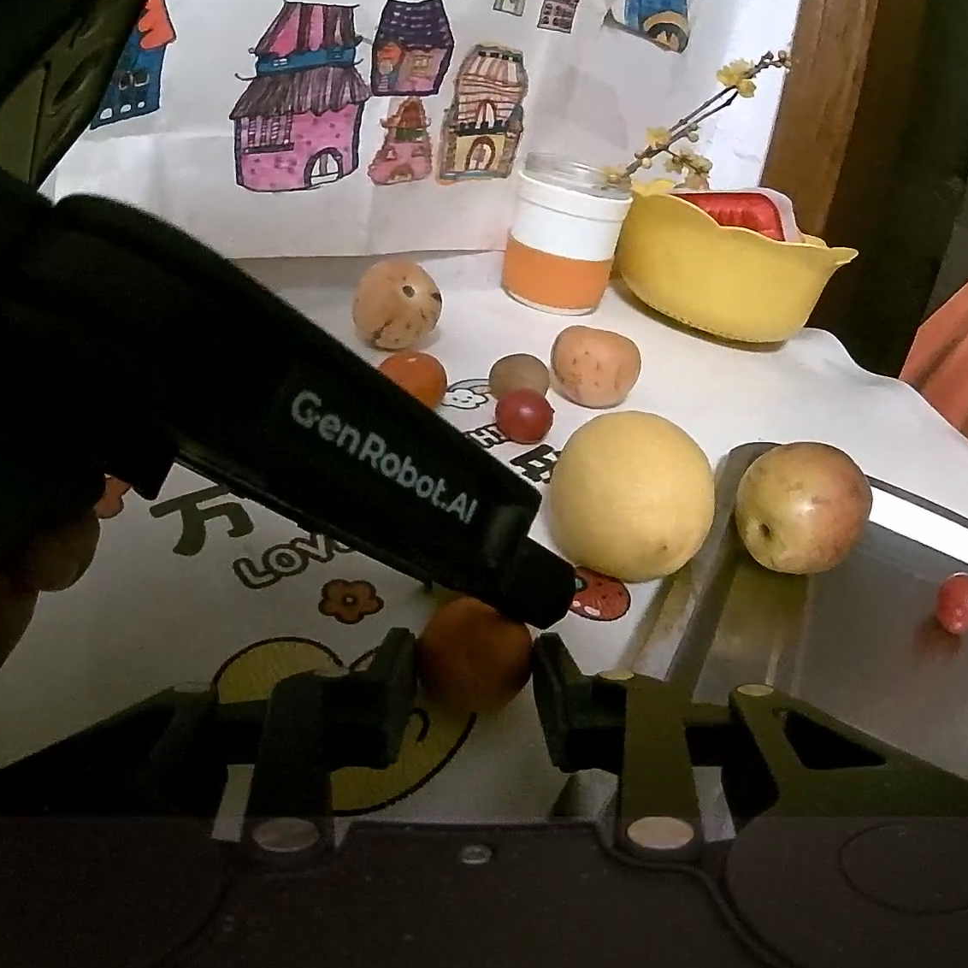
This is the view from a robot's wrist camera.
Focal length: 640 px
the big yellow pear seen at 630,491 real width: 5.5 cm
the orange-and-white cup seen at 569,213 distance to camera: 40.1 cm
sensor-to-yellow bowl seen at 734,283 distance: 41.8 cm
